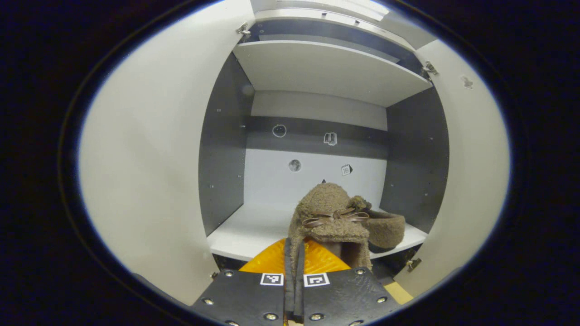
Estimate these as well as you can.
Behind the spot at pixel x=321, y=202, at a greater camera distance, sits the shoe cabinet at x=317, y=72, by 15.1 centimeters.
distance from the spot at pixel x=321, y=202 to the fuzzy brown shoe at x=329, y=218 is roughly 3.8 centimeters
The distance from the camera to the fuzzy brown shoe at x=329, y=218 is 13.7 centimeters.
